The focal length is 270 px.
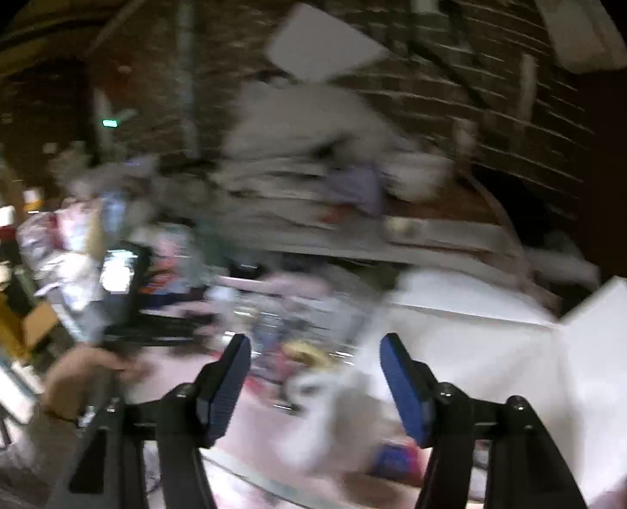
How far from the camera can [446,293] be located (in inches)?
7.91

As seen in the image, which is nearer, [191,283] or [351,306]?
[351,306]

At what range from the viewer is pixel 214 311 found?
34.8 cm

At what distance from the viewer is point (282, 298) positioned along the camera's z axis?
422 millimetres

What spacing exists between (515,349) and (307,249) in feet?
1.04

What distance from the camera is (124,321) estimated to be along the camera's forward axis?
0.21 meters

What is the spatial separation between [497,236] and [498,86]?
433 mm

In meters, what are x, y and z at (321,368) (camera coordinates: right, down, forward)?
(0.009, 0.130, 0.281)

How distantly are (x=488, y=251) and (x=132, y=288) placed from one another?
43.2cm

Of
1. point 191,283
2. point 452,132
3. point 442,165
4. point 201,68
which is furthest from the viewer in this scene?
point 201,68

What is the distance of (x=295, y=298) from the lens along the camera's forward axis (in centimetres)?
41.5

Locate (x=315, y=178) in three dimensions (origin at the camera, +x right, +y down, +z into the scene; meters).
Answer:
(0.003, -0.139, 0.467)

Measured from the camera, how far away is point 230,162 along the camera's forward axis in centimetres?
53.9

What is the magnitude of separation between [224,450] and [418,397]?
0.25 m

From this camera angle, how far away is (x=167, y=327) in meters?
0.24

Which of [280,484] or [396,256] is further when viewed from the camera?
[396,256]

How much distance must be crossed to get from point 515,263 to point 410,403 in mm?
311

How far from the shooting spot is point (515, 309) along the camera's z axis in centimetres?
16.5

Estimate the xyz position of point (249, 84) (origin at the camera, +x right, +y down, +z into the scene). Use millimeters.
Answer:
(-164, -441, 564)

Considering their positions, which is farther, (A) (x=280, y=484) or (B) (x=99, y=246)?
(B) (x=99, y=246)

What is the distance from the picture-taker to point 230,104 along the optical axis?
0.71 metres

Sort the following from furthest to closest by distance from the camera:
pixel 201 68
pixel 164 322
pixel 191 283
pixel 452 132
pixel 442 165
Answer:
pixel 201 68 → pixel 452 132 → pixel 191 283 → pixel 442 165 → pixel 164 322

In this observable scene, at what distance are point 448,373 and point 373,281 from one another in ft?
0.73
